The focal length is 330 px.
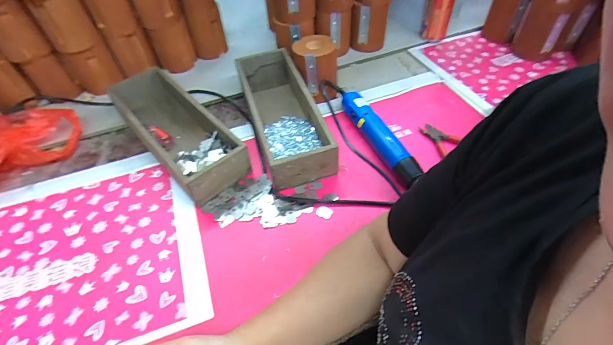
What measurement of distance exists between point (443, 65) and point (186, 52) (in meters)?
0.541

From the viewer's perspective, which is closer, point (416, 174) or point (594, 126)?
point (594, 126)

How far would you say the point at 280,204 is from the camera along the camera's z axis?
47.9 centimetres

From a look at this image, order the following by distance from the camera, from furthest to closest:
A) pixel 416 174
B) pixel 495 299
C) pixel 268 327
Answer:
pixel 416 174
pixel 268 327
pixel 495 299

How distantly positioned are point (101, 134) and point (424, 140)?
22.67 inches

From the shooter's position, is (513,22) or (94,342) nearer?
(94,342)

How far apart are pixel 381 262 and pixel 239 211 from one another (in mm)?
220

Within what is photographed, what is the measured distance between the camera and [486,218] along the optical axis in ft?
0.664

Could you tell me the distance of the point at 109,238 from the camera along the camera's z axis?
460mm

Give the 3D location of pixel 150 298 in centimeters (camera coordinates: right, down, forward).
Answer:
(-18.8, 15.2, 40.0)

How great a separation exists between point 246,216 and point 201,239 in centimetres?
6.7

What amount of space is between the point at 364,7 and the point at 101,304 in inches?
26.40

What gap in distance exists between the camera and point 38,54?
1.923 feet

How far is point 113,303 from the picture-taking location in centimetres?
39.7

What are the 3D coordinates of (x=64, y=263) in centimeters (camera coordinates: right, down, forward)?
(-32.0, 12.0, 43.7)

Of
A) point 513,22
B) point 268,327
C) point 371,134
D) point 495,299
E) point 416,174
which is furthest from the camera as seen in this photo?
point 513,22

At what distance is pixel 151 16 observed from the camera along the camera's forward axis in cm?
61.5

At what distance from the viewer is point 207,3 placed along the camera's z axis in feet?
2.106

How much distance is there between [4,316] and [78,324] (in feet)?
0.317

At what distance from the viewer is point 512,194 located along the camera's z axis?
0.195 meters

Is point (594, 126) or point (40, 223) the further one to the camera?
point (40, 223)

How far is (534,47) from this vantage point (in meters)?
0.684

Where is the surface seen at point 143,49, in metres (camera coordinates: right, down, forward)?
(-0.322, -0.243, 0.654)
